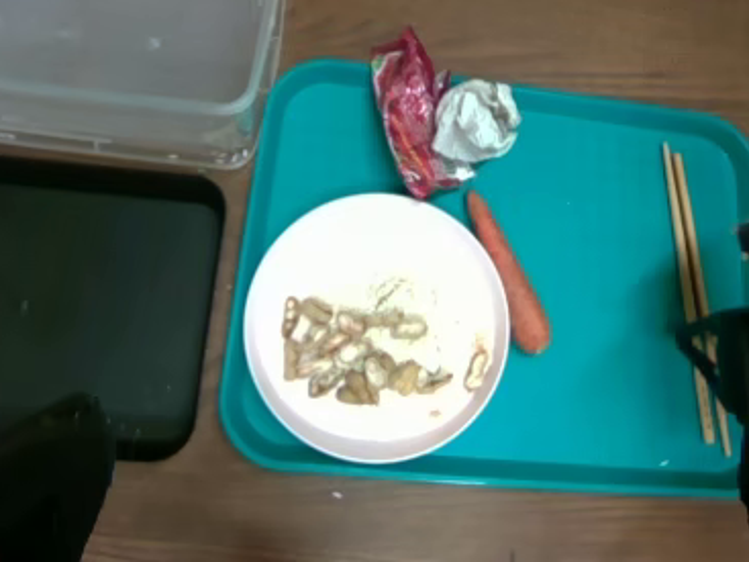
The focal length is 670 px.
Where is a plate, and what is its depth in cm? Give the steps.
Pixel: (374, 248)
Edges: (281, 423), (470, 233)
Apparent size = √((470 - 281)² + (423 - 233)²) = 268 px
Physical size ≈ 18.6 cm
Distance from the camera = focal length × physical size / apparent size = 670 × 18.6 / 268 = 46.5 cm
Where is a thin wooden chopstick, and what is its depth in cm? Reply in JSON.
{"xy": [674, 197], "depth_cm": 55.3}
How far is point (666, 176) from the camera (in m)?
0.559
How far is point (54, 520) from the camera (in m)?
0.082
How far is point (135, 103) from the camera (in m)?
0.405
